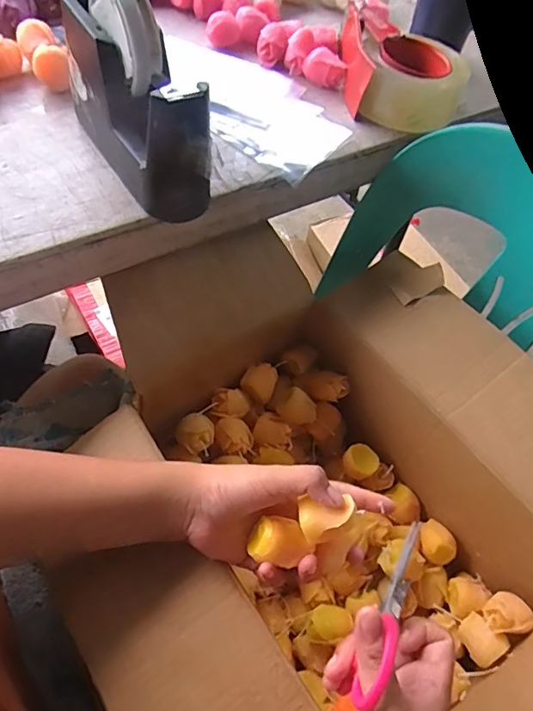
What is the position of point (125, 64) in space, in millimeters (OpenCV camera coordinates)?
(-108, -222, 378)

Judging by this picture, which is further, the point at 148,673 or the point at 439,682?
the point at 148,673

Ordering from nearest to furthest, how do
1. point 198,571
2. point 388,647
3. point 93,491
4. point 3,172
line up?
1. point 388,647
2. point 93,491
3. point 198,571
4. point 3,172

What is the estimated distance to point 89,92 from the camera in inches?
16.24

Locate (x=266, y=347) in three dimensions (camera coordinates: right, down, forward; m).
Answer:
(0.000, -0.009, 0.543)

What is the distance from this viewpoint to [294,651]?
1.611 feet

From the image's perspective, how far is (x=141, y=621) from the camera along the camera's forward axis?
13.81 inches

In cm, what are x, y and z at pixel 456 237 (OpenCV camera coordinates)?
(60.1, -37.3, 155.5)

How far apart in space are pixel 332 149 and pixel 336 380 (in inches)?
9.49

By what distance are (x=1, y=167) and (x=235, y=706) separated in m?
0.449

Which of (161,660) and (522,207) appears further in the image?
(522,207)

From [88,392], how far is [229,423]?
14.8 centimetres

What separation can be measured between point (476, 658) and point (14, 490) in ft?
1.415

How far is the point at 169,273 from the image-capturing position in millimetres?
463

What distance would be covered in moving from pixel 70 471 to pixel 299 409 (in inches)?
10.82

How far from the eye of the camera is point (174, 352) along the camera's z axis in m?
0.499

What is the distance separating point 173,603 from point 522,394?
368 mm

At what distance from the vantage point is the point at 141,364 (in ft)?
1.608

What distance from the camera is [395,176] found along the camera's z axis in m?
0.539

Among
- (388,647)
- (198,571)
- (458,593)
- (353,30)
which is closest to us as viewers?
(388,647)

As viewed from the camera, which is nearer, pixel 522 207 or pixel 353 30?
pixel 522 207

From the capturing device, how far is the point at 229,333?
513 mm

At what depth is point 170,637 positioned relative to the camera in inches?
13.61
